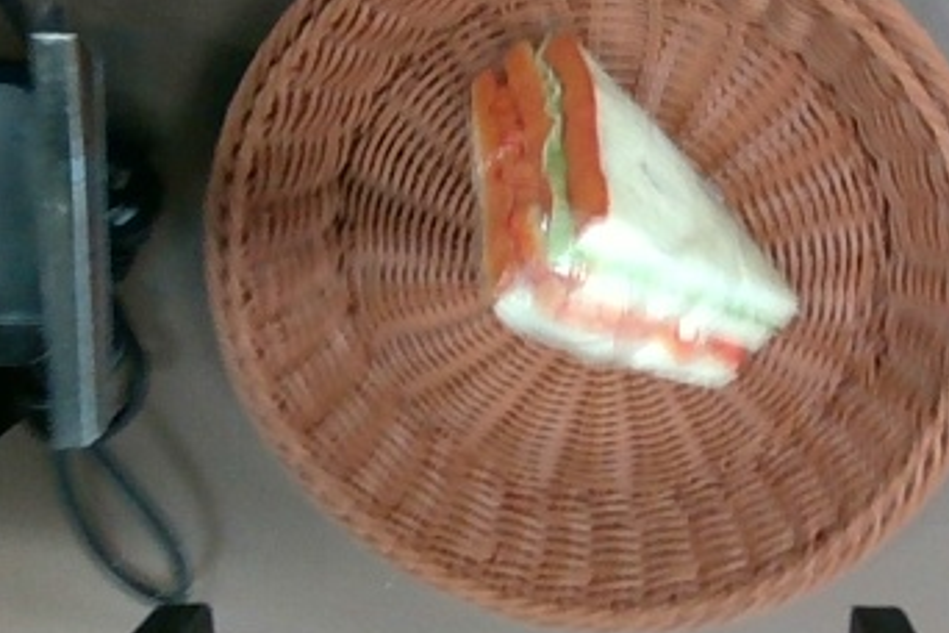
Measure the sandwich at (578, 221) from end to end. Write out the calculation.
Real span ≈ 14.1 cm
Edges: (471, 107), (728, 381)
Span in the image = √((728 − 471)² + (381 − 107)²) = 376 px
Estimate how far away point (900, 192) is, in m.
0.401
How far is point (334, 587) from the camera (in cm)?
51.7
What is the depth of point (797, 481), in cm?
44.1
